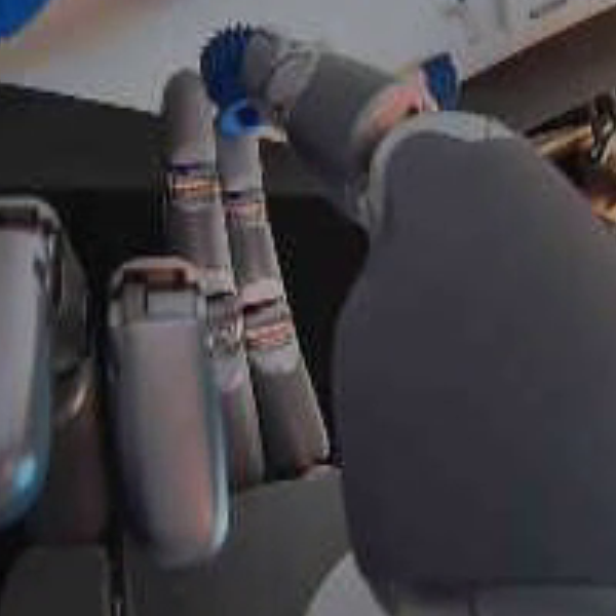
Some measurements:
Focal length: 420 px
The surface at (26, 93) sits 5.3 in from the camera.
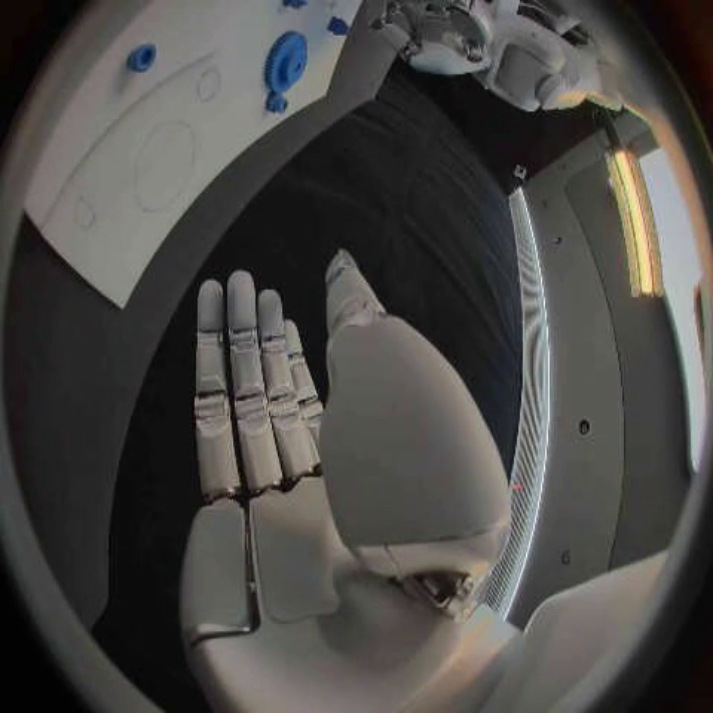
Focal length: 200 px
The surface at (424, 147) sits 45.6 in from the camera.
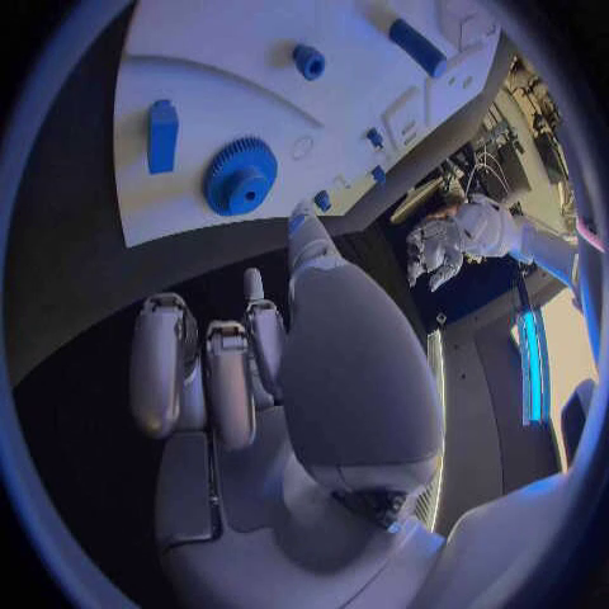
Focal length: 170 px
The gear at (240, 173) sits 4.1 in from the camera.
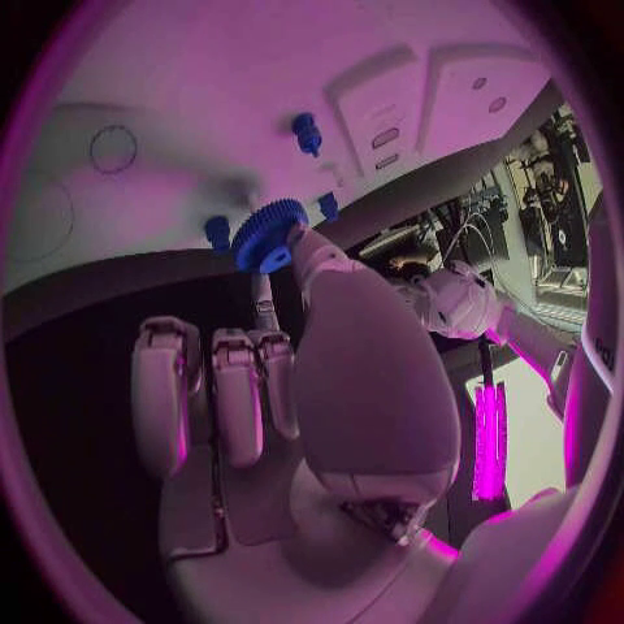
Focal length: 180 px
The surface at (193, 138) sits 2.4 in from the camera.
